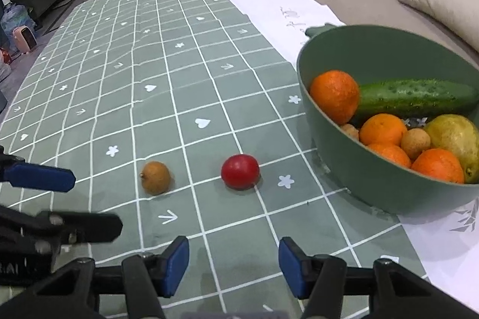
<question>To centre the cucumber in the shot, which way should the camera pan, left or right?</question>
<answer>right</answer>
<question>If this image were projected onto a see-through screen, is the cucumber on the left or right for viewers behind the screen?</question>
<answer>left</answer>
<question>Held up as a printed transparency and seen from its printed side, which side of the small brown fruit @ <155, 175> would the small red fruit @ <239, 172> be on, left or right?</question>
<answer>right</answer>
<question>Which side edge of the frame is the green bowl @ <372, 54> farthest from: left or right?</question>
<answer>left</answer>
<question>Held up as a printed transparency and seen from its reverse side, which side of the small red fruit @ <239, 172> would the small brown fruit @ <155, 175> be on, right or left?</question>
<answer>right</answer>
